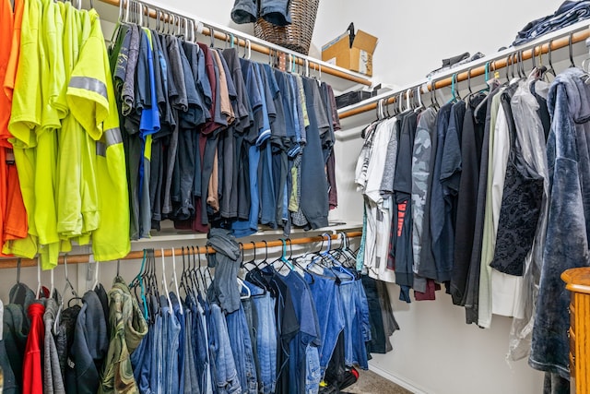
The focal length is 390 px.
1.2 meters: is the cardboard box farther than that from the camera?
Yep.
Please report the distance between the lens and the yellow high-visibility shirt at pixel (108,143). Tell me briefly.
Estimated at 1.27 meters.
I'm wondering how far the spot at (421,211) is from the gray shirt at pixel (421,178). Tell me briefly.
The distance is about 0.13 meters.
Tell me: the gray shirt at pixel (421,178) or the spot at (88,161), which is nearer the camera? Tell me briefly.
The spot at (88,161) is closer.
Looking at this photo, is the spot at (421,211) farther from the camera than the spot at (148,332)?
Yep.
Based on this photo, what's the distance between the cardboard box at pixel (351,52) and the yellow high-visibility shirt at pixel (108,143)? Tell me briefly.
Just about 1.47 meters.
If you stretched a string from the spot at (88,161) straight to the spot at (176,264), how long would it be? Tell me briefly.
The distance is about 0.75 meters.
